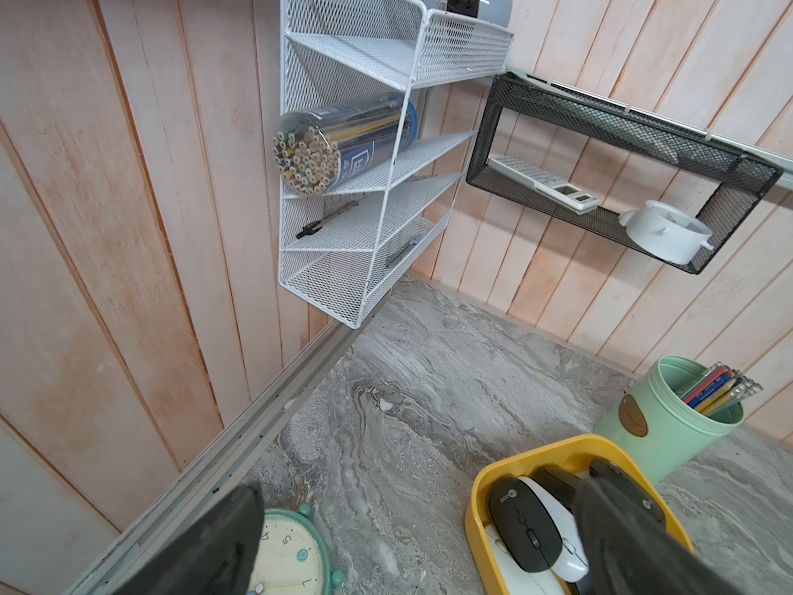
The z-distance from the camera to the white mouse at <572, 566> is 353 millimeters.
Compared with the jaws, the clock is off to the left.
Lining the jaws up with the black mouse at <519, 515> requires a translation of 113 millimeters right and 282 millimeters down.
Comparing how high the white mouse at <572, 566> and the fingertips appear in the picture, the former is lower.
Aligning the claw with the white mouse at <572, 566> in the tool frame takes 162 millimeters right and 305 millimeters down.
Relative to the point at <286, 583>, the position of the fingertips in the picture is higher.
